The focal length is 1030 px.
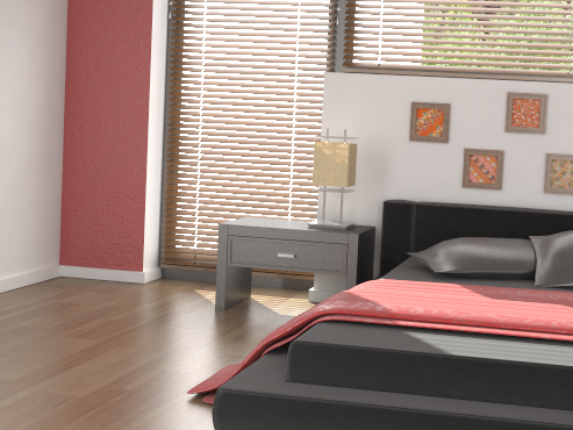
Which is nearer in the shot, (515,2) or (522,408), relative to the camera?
(522,408)

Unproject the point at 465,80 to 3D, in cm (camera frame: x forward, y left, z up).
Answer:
(512, -90, 68)

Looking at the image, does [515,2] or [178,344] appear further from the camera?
[515,2]

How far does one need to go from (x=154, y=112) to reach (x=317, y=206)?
1.11m

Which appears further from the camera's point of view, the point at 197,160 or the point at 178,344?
the point at 197,160

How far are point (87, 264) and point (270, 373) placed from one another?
294cm

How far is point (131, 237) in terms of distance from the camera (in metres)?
5.82

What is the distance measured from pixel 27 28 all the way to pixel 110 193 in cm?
99

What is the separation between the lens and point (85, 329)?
458cm

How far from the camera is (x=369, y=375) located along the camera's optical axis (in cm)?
301

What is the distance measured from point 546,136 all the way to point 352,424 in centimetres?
261

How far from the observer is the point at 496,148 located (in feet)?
16.7

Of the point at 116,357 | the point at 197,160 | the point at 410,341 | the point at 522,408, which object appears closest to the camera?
the point at 522,408

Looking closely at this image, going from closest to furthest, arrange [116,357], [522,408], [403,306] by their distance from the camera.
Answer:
[522,408], [403,306], [116,357]

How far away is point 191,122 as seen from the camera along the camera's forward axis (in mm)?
5918

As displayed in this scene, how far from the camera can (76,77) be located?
583 cm

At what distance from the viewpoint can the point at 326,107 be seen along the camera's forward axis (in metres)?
5.34

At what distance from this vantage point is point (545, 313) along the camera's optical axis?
11.1ft

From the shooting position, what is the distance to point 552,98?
500 cm

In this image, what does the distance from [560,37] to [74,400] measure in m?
3.15

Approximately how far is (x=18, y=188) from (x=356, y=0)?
202 cm

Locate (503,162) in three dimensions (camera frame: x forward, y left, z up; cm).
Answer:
(510, -109, 27)

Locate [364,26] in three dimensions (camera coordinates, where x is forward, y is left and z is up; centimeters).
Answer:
(552, -42, 102)
